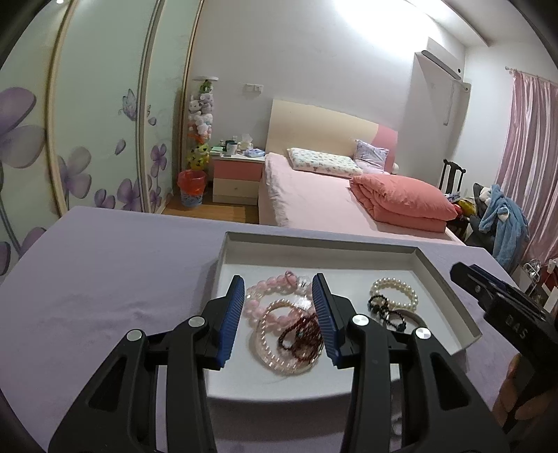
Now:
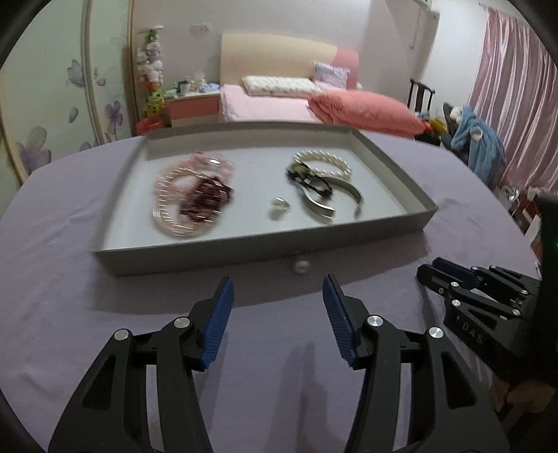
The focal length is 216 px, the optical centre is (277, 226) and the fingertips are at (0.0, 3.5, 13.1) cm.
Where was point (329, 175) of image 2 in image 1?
[402, 307]
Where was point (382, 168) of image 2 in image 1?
[439, 293]
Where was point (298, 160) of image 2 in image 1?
[377, 291]
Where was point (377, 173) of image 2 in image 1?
[434, 297]
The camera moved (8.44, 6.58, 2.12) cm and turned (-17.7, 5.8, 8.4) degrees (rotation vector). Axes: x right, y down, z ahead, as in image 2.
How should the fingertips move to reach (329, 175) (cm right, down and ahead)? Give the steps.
Same point in image 1: (402, 307)
Lens distortion: too large to triangulate
Depth by eye ≈ 24.5 cm
Right of the camera ≈ 6.1 cm
Down from the camera ≈ -6.1 cm
Offset = (right, down, depth) - fingertips = (6.1, -6.1, 24.5) - (0.0, 3.5, 13.1) = (6.1, -9.6, 11.4) cm
Would closing now pinch that exact spot? no
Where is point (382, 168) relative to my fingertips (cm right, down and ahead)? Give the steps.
Same point in image 1: (439, 293)
Lens distortion: too large to triangulate
Depth by eye ≈ 27.2 cm
Right of the camera ≈ 14.8 cm
Down from the camera ≈ -8.3 cm
Offset = (right, down, depth) - fingertips = (14.8, -8.3, 27.2) - (0.0, 3.5, 13.1) = (14.8, -11.8, 14.1) cm
Would closing now pinch that exact spot? no
